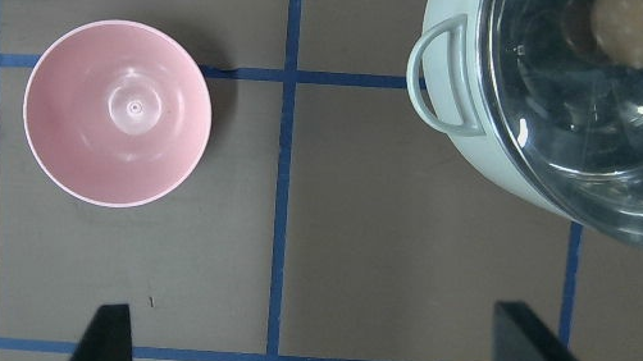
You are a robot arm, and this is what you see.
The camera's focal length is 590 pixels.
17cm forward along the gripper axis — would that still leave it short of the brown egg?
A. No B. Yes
B
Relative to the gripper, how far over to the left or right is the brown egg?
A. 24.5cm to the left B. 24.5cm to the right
B
